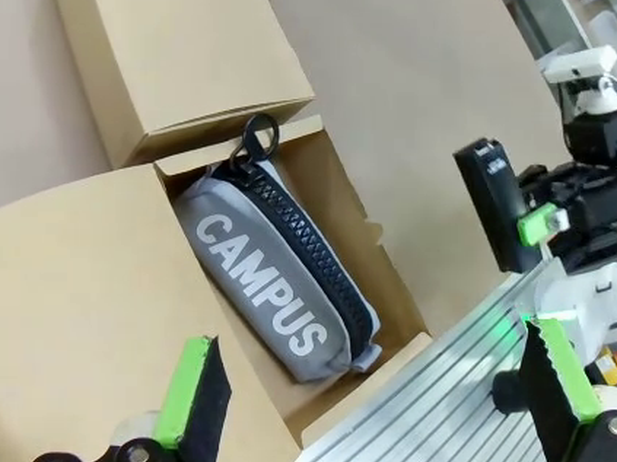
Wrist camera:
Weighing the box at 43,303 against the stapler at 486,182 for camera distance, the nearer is the box.
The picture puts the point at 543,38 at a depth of 2.931 meters.
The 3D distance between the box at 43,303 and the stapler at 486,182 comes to 0.327 meters.
